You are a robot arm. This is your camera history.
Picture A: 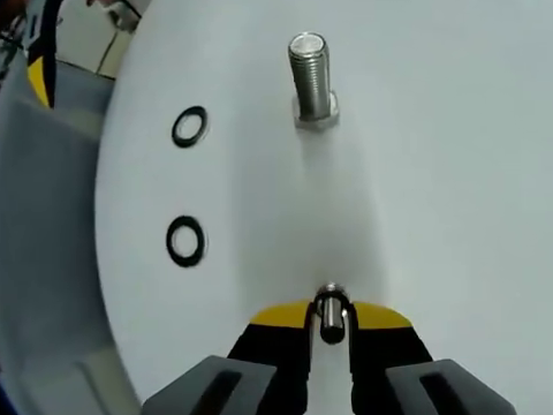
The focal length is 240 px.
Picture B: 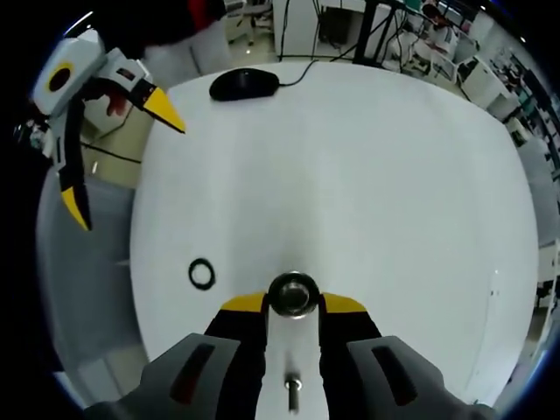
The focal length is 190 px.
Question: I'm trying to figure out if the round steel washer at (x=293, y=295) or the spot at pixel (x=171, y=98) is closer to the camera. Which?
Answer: The round steel washer at (x=293, y=295)

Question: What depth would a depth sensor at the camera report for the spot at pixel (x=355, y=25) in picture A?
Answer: 16.2 centimeters

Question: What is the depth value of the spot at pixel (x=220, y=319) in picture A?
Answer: 15.0 centimeters

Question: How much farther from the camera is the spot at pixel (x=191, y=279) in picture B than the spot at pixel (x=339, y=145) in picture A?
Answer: 3.1 centimeters

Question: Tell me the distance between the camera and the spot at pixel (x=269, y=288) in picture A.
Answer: 14.6 centimeters

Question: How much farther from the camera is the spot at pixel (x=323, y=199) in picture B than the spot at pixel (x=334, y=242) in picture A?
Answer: 5.8 centimeters

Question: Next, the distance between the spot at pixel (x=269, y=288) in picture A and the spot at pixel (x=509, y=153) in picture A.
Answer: 20.2 centimeters

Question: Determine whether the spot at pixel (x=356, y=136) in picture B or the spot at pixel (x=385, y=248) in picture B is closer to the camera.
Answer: The spot at pixel (x=385, y=248) in picture B

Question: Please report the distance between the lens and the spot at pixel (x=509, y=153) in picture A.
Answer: 11.8 centimeters

